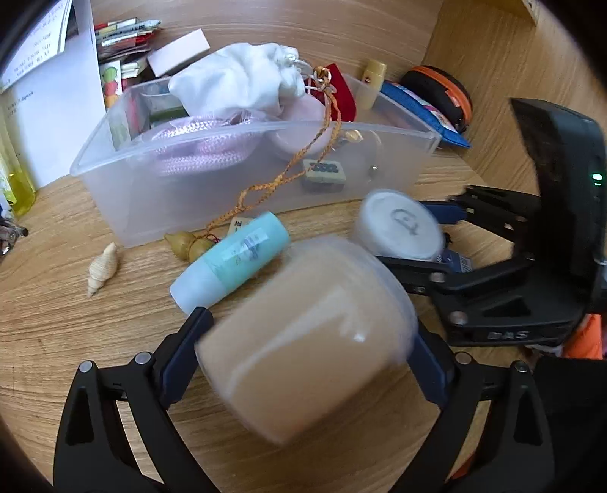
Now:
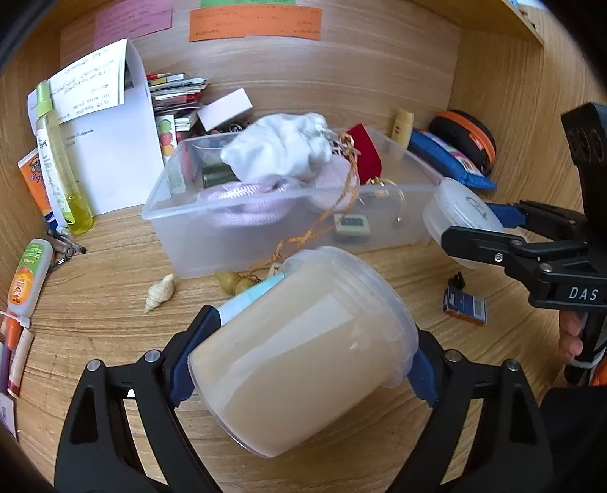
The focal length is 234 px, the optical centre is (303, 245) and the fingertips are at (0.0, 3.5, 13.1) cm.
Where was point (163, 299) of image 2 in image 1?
[107, 277]
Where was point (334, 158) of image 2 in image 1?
[304, 98]
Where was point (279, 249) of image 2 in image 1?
[242, 199]
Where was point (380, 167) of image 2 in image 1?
[354, 111]
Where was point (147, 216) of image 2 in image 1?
[79, 169]
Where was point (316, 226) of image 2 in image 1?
[288, 170]
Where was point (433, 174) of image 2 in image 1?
[416, 120]
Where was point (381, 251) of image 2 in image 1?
[359, 201]
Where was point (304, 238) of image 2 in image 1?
[273, 184]
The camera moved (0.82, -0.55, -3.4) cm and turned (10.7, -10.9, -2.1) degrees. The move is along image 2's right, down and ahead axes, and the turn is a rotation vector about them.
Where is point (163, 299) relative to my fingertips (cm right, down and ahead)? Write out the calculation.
In image 1: (107, 277)
Lens distortion: too large to triangulate
Depth ≈ 15.7 cm
Right of the camera ≈ -11.0 cm
Down from the camera ≈ 4.3 cm
From the fingertips = (right, down, depth) − fingertips = (-11.0, 4.3, 15.7) − (0.0, 3.5, 13.1) = (-11.0, 0.8, 2.6) cm
If I closed now, would that point be between the fingertips? no
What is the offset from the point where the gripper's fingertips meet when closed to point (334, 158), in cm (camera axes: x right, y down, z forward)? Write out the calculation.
In image 1: (304, 98)
Lens distortion: large, but it mostly cancels out here
Corrected for the turn = (304, 98) rotated by (-10.7, 10.9, 2.1) degrees = (351, 152)
Shift in x = 351 − 334 = 17 px
Pixels from centre = 351 − 303 = 48 px
Depth = (focal length × move right − pixels from centre × move ahead) / shift = (234 × 0.82 − 48 × (-3.4)) / 17 = (191.88 − (-163.2)) / 17 = 355.08 / 17 = 20.9 cm
Right of the camera ≈ 2.9 cm
Down from the camera ≈ -8.2 cm
From the fingertips = (right, down, depth) − fingertips = (2.9, -8.2, 20.9) − (0.0, 3.5, 13.1) = (2.9, -11.7, 7.8) cm
If I closed now, would that point be between the fingertips? no
